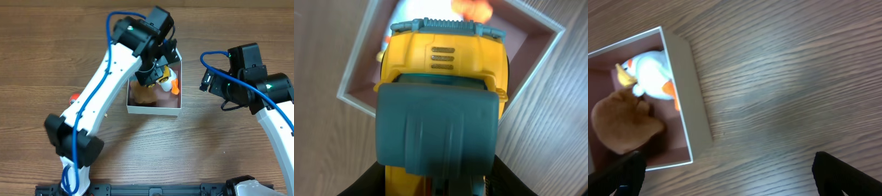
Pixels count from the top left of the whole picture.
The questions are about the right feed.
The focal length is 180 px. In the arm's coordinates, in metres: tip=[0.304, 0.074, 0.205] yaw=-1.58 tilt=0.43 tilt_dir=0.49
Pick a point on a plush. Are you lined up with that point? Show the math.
Plush: at (624, 123)
Where the gripper would land: (753, 110)
Error right in the image ≈ -0.201 m
Error up in the image ≈ -0.020 m
Image right, in the arm's axes = (cos(yaw), sin(yaw)) = (cos(-1.58), sin(-1.58)) = (-0.009, -1.000)
Image up, in the arm's axes = (-sin(yaw), cos(yaw)) = (1.000, -0.009)
Move = error right × image right + error up × image up = -0.201 × (-0.009, -1.000) + (-0.020) × (1.000, -0.009) = (-0.018, 0.201) m
New position = tip + move = (0.304, 0.074) + (-0.018, 0.201) = (0.286, 0.275) m
Length of the move = √((-0.018)² + 0.201²) = 0.202 m
Lined up (within 0.02 m)? 0.202 ≥ 0.02, so no
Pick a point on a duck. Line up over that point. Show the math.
Duck: at (651, 73)
Where the gripper would land: (753, 110)
Error right in the image ≈ -0.147 m
Error up in the image ≈ 0.060 m
Image right, in the arm's axes = (cos(yaw), sin(yaw)) = (cos(-1.58), sin(-1.58)) = (-0.009, -1.000)
Image up, in the arm's axes = (-sin(yaw), cos(yaw)) = (1.000, -0.009)
Move = error right × image right + error up × image up = -0.147 × (-0.009, -1.000) + 0.060 × (1.000, -0.009) = (0.061, 0.146) m
New position = tip + move = (0.304, 0.074) + (0.061, 0.146) = (0.365, 0.220) m
Length of the move = √(0.061² + 0.146²) = 0.158 m
Lined up before moving (within 0.02 m)? 0.158 ≥ 0.02, so no
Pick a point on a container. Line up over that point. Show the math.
Container: at (692, 98)
Where the gripper would land: (753, 110)
Error right in the image ≈ -0.092 m
Error up in the image ≈ 0.022 m
Image right, in the arm's axes = (cos(yaw), sin(yaw)) = (cos(-1.58), sin(-1.58)) = (-0.009, -1.000)
Image up, in the arm's axes = (-sin(yaw), cos(yaw)) = (1.000, -0.009)
Move = error right × image right + error up × image up = -0.092 × (-0.009, -1.000) + 0.022 × (1.000, -0.009) = (0.023, 0.092) m
New position = tip + move = (0.304, 0.074) + (0.023, 0.092) = (0.327, 0.166) m
Length of the move = √(0.023² + 0.092²) = 0.095 m
Lined up before moving (within 0.02 m)? 0.095 ≥ 0.02, so no
